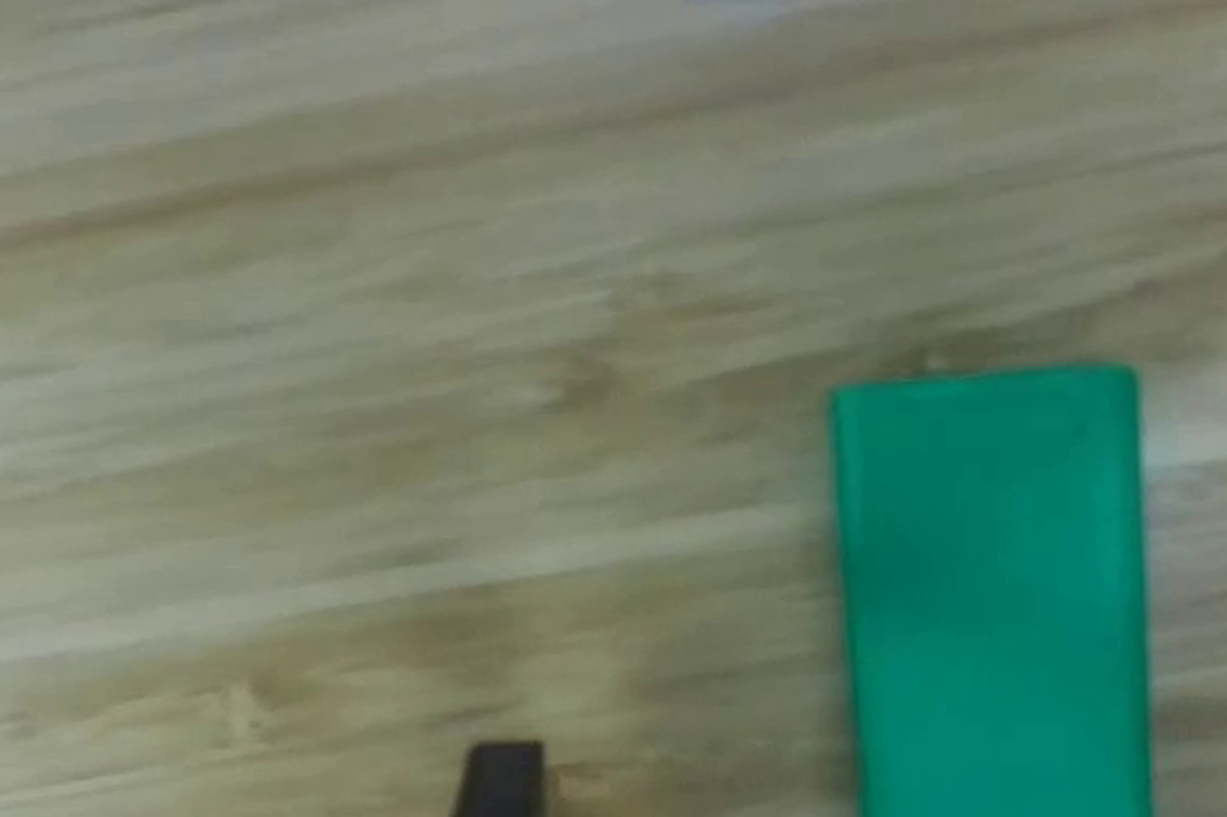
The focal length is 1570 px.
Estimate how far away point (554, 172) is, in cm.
16.2
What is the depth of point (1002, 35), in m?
0.158
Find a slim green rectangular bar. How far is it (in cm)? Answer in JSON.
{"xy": [989, 481], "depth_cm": 14.7}
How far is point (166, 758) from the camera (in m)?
0.176
